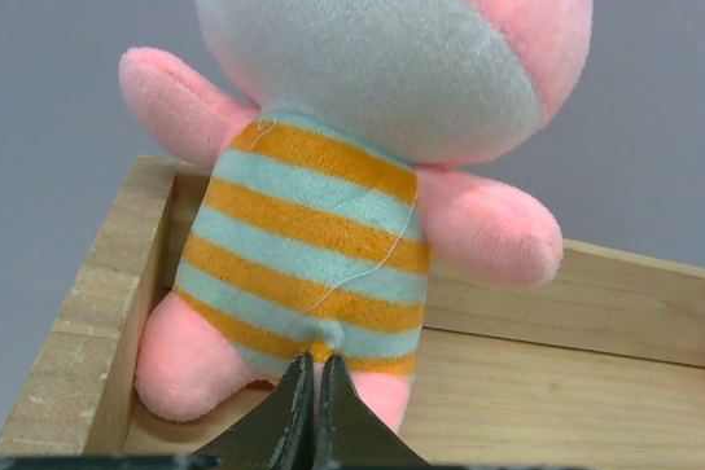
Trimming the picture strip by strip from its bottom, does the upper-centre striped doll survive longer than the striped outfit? yes
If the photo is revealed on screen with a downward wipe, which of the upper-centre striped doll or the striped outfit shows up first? the upper-centre striped doll
